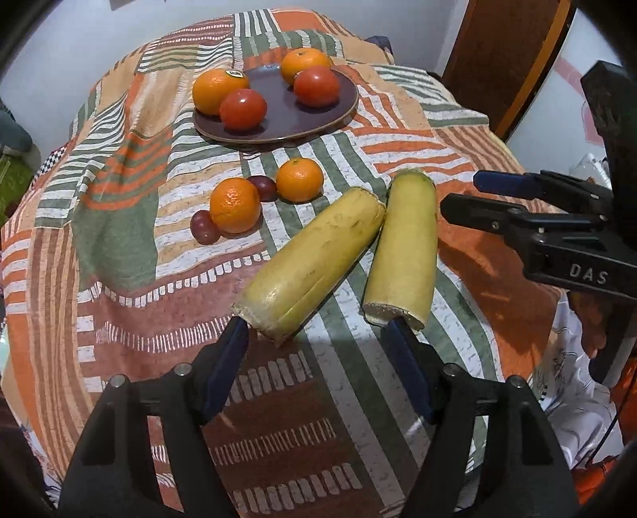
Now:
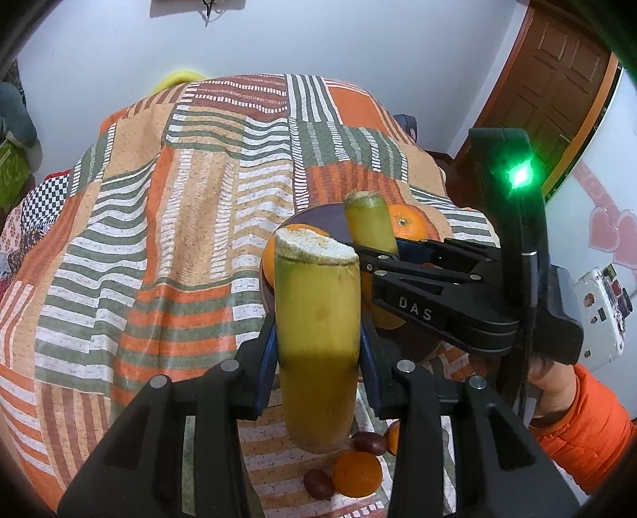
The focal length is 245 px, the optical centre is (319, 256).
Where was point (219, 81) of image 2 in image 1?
[177, 31]
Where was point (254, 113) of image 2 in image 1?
[206, 41]
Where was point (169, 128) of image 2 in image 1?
[140, 65]
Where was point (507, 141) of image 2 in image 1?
moved
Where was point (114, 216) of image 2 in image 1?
[104, 127]
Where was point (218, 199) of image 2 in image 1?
[176, 90]
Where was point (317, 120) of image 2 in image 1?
[258, 33]
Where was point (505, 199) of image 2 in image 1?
moved
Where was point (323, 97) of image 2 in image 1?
[266, 19]
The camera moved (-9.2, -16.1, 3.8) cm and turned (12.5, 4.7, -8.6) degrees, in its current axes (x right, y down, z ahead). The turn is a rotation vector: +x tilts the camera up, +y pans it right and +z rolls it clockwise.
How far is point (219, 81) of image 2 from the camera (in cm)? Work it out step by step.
Match in image 1: (177, 31)
Lens distortion: too large to triangulate
Depth by eye ≈ 35.3 cm
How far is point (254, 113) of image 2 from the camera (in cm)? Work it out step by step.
Match in image 1: (206, 41)
Lens distortion: too large to triangulate
Depth by eye ≈ 35.7 cm
